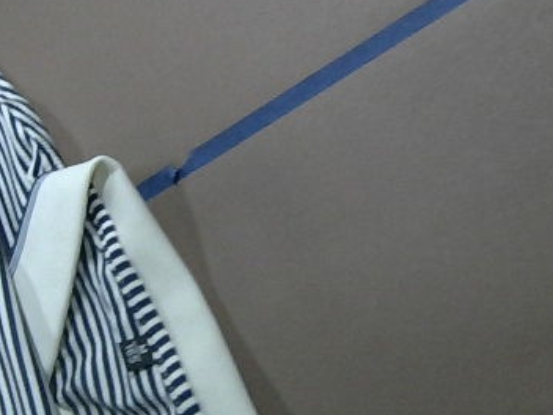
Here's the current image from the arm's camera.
Query: If I'm looking through this camera, how far away is pixel (208, 346)?
Result: 312 mm or so.
Query: Let me know the depth of pixel (277, 208).
Result: 321 mm, roughly.
Query: From this vantage point, how far off is pixel (544, 29)?
Result: Pixel (544, 29) sits about 298 mm away.
Query: Please tell me the depth of pixel (186, 113) as seen from the camera.
Result: Roughly 347 mm from the viewpoint.
Query: What distance is there between pixel (313, 302) and pixel (208, 346)?
Result: It comes to 50 mm.
Query: If you measured straight from pixel (186, 113) to pixel (303, 66) with a ruler, what would you get?
Result: Estimated: 61 mm.
Query: What's the range from the camera to pixel (303, 66)?
Result: Looks like 331 mm.
